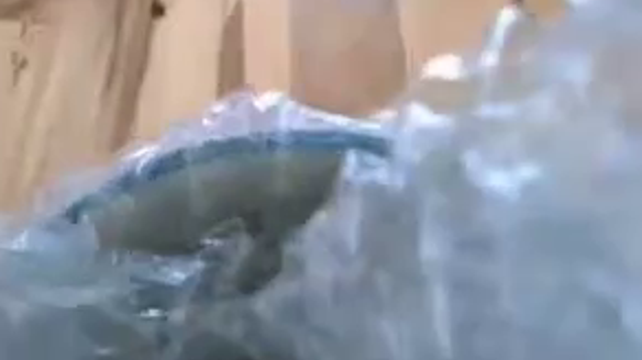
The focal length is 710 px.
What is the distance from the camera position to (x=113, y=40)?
25.3 cm

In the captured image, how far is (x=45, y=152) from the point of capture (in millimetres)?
219

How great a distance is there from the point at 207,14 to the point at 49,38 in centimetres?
5.8

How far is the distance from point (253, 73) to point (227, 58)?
11mm

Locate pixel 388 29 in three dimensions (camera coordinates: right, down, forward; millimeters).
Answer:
(26, -58, 286)

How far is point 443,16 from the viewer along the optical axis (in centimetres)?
29.7

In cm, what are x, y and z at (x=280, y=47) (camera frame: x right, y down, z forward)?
(-1.6, -4.9, 26.7)

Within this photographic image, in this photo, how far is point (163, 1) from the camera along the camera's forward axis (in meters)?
0.27

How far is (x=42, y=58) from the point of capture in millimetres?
242

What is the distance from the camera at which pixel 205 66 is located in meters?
0.25

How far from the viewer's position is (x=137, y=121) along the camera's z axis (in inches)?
9.17

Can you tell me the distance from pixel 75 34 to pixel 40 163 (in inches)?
2.31

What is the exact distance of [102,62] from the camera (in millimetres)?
246

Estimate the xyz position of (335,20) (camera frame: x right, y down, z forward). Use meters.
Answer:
(0.005, -0.061, 0.283)

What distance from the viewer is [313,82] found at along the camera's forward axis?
26.0cm
